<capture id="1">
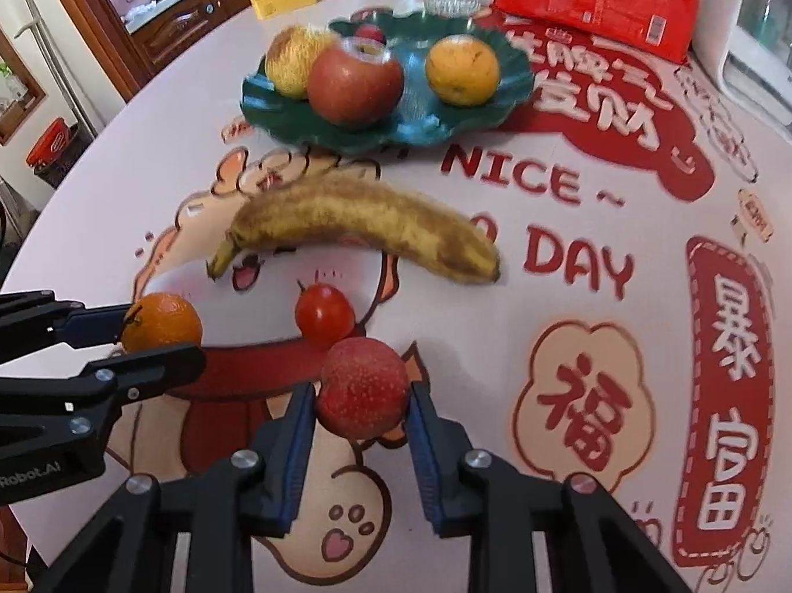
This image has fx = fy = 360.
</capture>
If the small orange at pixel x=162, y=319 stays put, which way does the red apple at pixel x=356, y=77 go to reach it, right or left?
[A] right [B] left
B
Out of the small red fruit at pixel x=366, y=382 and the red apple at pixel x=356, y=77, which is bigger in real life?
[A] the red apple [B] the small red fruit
A
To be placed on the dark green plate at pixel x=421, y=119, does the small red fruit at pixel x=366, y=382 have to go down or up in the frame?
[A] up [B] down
A
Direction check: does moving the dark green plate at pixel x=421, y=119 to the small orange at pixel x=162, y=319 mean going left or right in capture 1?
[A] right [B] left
B
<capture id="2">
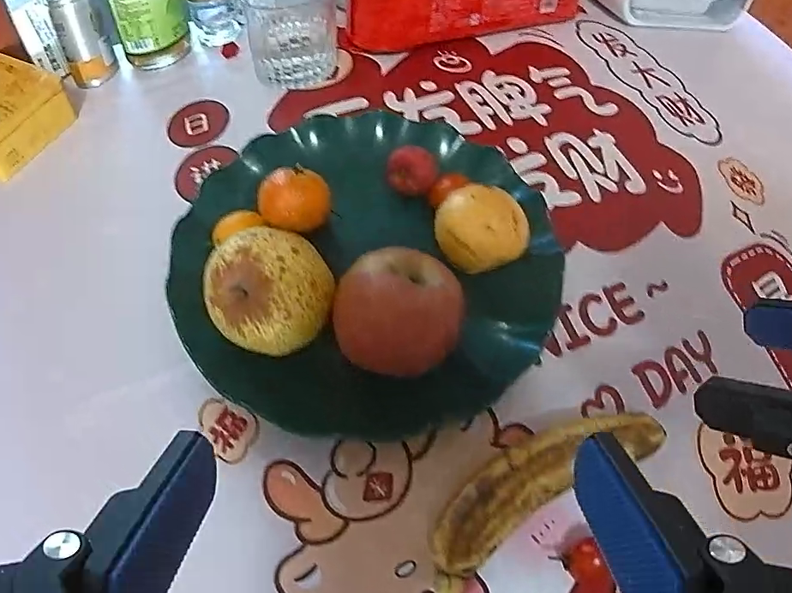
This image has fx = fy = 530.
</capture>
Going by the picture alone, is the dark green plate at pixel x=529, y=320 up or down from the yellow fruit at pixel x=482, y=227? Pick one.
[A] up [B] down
B
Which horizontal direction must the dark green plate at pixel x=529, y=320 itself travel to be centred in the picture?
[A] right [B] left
B
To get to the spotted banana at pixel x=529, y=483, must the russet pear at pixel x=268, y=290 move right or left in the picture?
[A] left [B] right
B
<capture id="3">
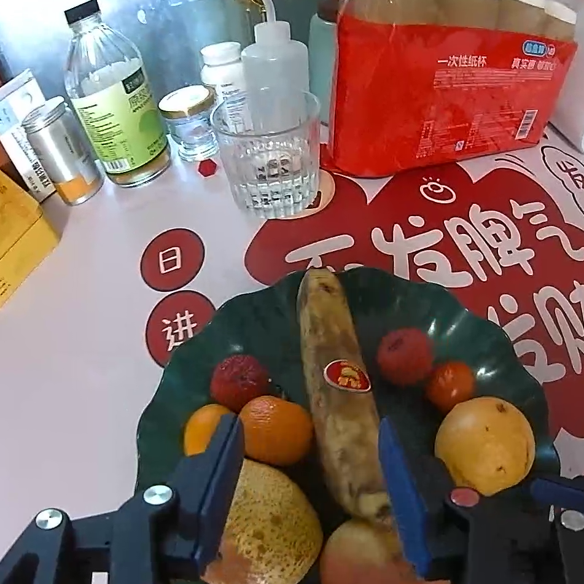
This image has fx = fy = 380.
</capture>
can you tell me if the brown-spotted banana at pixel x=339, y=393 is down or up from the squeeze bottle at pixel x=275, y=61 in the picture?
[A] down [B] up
A
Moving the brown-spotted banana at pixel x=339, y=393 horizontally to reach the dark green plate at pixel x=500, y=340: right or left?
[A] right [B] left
A
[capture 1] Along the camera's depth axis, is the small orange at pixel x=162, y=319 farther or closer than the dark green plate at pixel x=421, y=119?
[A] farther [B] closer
B
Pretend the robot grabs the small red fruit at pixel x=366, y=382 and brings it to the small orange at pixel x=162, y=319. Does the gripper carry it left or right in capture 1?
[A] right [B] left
B
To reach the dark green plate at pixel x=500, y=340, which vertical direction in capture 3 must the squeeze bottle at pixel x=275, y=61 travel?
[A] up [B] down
B
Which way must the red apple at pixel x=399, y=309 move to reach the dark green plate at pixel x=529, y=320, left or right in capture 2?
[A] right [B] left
A
